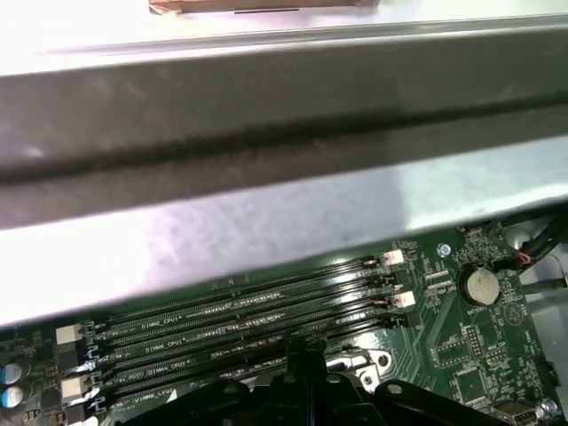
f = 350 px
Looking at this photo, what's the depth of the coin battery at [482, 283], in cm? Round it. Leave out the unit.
19
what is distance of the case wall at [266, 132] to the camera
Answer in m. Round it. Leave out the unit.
0.03
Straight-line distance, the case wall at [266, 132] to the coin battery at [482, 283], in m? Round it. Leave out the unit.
0.20
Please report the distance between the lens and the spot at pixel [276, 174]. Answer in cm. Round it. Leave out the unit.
3
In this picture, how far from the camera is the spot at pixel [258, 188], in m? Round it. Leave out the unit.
0.03
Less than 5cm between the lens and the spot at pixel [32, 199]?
yes
